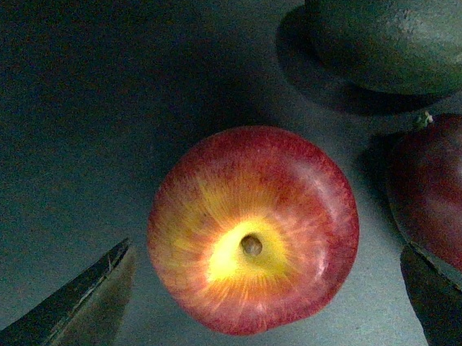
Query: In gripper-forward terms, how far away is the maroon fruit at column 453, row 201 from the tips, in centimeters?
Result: ~2.7 cm
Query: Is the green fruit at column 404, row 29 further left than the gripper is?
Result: No
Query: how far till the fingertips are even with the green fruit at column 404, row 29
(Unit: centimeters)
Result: ~4.8 cm
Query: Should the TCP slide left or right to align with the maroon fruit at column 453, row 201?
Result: Right
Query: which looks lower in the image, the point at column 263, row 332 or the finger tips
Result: The point at column 263, row 332
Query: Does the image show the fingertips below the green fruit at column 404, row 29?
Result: Yes
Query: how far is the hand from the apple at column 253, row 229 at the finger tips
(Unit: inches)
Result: ~0.3 in
